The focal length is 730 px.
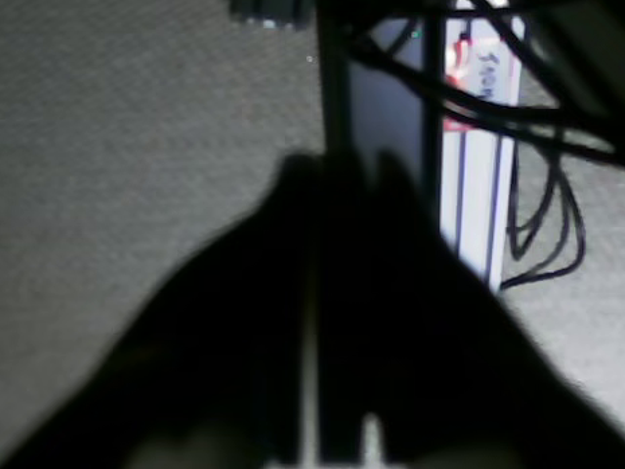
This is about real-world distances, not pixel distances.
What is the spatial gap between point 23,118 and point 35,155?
0.04 meters

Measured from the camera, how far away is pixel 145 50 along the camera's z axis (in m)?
0.62

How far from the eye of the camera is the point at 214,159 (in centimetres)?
68.2

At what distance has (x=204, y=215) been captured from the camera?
718 millimetres

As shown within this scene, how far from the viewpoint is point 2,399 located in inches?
34.14

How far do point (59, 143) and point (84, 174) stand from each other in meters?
0.04

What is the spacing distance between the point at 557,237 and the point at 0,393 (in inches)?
25.75

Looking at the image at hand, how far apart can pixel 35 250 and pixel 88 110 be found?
17.2cm

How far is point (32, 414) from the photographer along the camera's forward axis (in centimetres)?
88.4

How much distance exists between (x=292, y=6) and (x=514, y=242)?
340 mm

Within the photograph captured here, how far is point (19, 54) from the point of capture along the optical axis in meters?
0.62

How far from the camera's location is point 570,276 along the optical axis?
0.78 metres

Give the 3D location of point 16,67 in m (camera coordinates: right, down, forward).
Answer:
(-0.247, -0.139, 0.630)

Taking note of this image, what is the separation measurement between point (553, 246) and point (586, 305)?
104 mm

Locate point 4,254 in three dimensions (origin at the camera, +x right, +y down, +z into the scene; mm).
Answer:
(-306, 21, 743)

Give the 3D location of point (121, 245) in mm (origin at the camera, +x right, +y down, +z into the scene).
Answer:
(-189, 12, 737)

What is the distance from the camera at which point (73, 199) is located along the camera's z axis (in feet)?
2.32

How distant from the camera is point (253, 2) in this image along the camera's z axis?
0.57 m
